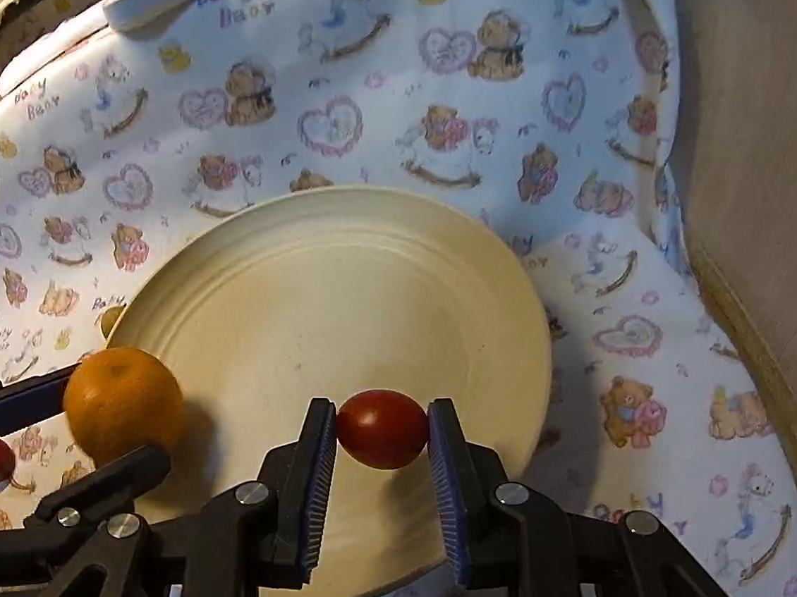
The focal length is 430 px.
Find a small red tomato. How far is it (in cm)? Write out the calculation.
Location: (382, 427)
Opposite edges: (382, 390), (382, 469)
Apparent size = 469 - 390 = 79 px
Physical size ≈ 2.3 cm
Depth = focal length × physical size / apparent size = 430 × 2.3 / 79 = 12.5 cm
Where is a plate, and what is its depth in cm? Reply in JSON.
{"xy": [336, 293], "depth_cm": 20.1}
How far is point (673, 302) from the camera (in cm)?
18.9
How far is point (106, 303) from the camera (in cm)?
24.5
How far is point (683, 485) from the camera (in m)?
0.13
